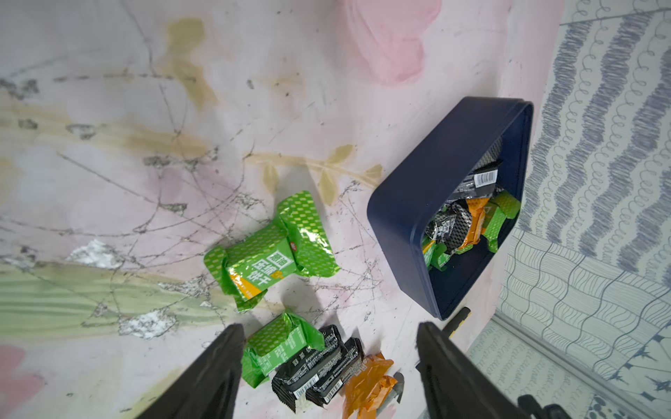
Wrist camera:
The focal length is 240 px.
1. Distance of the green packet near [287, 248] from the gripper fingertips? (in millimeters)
78
